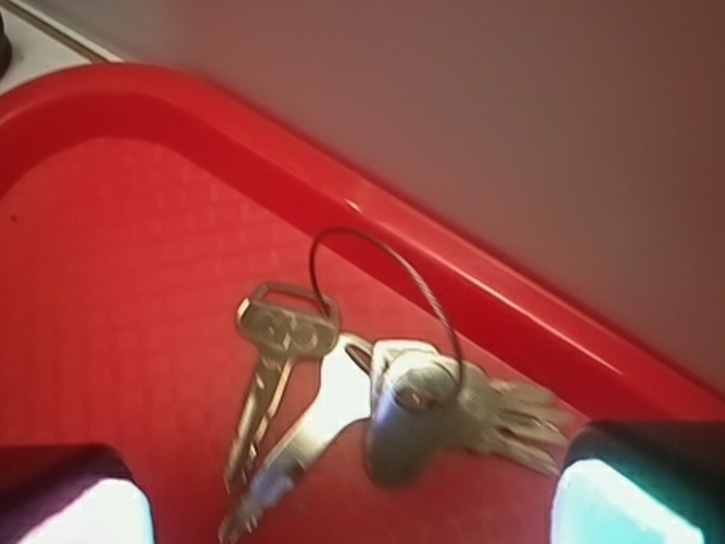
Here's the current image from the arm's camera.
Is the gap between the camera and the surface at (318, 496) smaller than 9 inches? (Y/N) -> Y
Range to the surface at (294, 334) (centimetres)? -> 14.3 centimetres
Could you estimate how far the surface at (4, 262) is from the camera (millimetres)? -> 148 millimetres
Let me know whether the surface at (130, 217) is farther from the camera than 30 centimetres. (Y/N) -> N
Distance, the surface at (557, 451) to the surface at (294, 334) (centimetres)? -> 7.6 centimetres
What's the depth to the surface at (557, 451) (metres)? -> 0.140 metres
